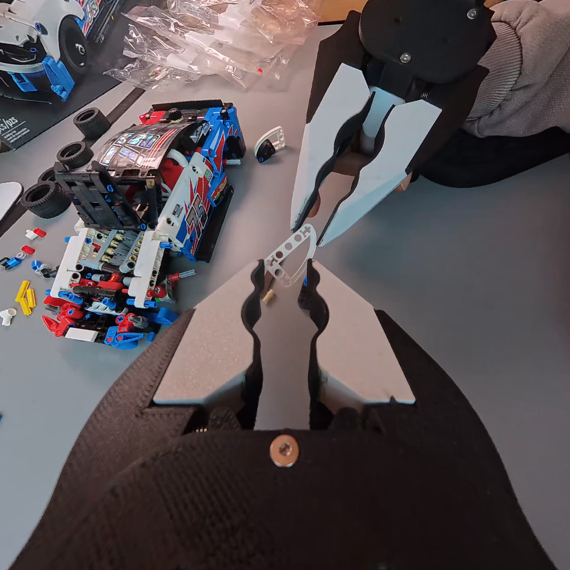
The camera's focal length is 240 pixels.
Q: Find the distance between the grey table located at (435, 308) and the camera. I need it in centimeters. Answer in JSON.
A: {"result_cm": 18}
Q: What distance separates the tan pin located at (269, 298) from the camera? I need it in centimeters. Answer in JSON.
A: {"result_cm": 20}
Q: Report the depth difference of the spot at (509, 332) with respect to the spot at (354, 331). I need it in centimeters. Answer in JSON.
A: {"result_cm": 8}
Q: Distance, the grey table located at (435, 308) to the tan pin located at (269, 298)? I need it in centimeters. Answer in JSON.
A: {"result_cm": 13}
